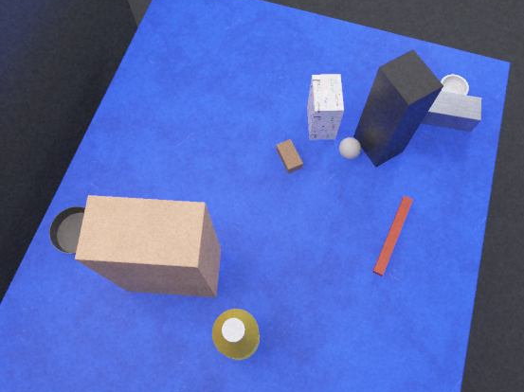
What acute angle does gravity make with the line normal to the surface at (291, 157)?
0°.
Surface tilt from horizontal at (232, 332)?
0°.
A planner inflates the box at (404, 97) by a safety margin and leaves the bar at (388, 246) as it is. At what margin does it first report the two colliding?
0.07m.
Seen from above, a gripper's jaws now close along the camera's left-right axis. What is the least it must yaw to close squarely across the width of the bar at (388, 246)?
27°.
